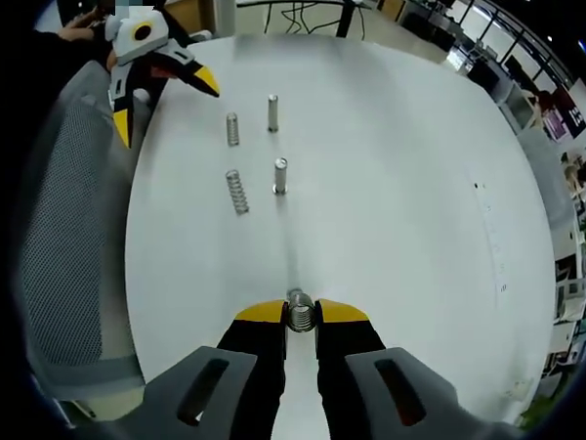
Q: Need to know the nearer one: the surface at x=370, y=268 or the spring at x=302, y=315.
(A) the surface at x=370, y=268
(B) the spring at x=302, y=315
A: (B) the spring at x=302, y=315
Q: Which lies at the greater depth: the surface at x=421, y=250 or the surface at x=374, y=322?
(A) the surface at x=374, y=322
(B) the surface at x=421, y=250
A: (B) the surface at x=421, y=250
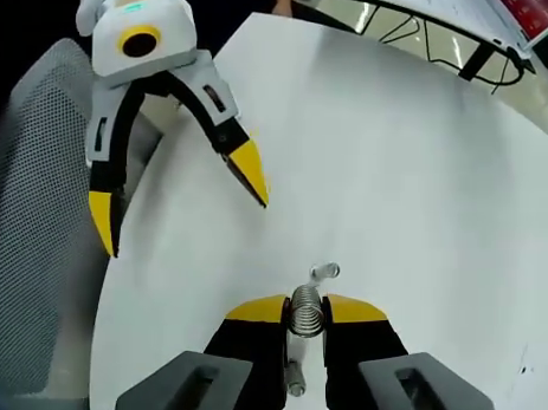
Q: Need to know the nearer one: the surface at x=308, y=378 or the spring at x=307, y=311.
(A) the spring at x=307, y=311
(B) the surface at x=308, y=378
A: (A) the spring at x=307, y=311
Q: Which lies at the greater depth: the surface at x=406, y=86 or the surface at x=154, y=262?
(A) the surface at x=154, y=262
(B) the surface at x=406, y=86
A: (B) the surface at x=406, y=86
